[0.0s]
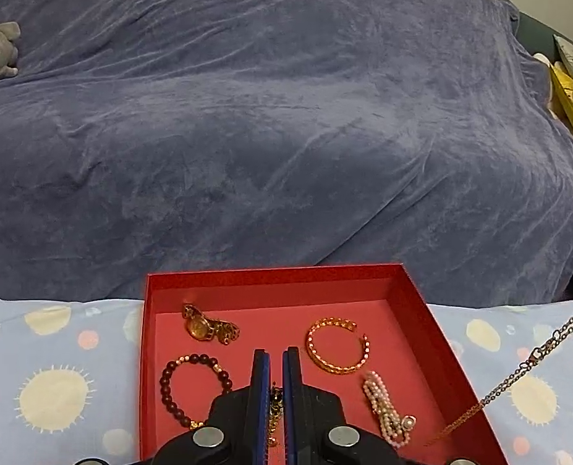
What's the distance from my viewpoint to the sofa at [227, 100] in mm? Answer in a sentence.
The sofa at [227, 100] sits about 775 mm away.
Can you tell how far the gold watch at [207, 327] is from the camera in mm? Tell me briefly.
Maybe 309 mm.
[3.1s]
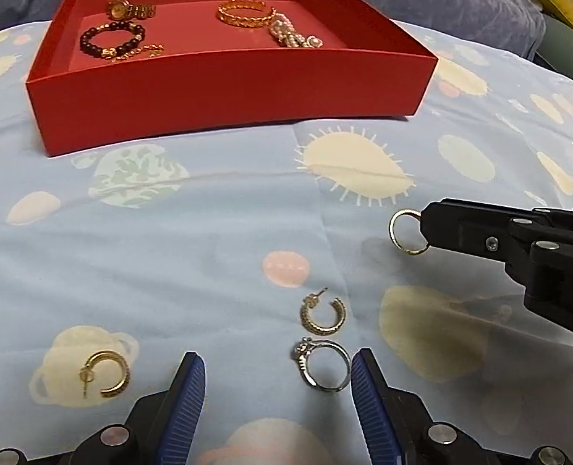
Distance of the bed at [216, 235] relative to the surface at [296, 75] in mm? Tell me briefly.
Best guess: 100 mm.
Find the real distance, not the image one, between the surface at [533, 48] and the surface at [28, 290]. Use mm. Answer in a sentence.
My estimate is 1333 mm.
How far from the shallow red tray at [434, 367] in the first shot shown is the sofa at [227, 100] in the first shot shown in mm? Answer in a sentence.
I get 669 mm.
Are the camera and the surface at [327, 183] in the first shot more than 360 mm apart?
yes
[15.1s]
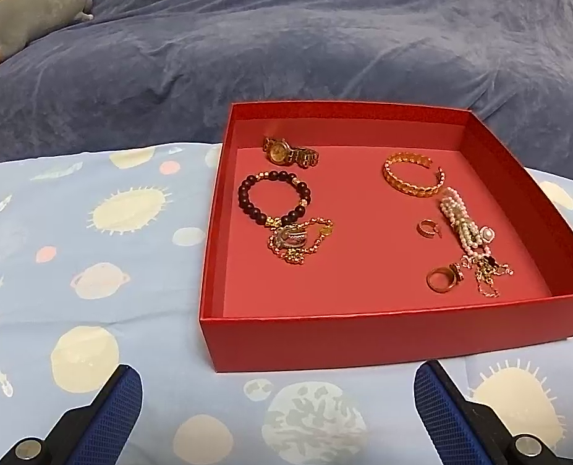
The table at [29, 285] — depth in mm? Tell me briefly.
Approximately 230 mm.
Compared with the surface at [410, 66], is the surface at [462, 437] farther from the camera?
no
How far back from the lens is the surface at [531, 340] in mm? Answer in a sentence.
That's 195 mm.
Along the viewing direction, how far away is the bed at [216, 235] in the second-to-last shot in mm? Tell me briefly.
About 165 mm.
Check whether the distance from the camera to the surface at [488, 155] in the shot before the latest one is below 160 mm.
no
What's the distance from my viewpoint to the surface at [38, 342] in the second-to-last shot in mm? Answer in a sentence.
I'd say 120 mm.
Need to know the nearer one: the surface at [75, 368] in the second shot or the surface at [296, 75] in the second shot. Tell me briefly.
Looks like the surface at [75, 368] in the second shot.
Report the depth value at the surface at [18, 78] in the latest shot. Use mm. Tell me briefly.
695 mm, roughly.
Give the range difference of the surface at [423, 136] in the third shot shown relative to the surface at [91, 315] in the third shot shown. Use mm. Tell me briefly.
Just about 148 mm.
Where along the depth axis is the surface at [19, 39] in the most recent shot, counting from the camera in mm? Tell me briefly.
748 mm.
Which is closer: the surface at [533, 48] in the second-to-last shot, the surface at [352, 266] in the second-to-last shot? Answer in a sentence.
The closer one is the surface at [352, 266] in the second-to-last shot.
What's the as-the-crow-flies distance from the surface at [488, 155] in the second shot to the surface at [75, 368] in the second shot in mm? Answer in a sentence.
They're about 288 mm apart.
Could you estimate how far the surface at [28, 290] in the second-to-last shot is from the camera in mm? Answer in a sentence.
Its depth is about 132 mm.
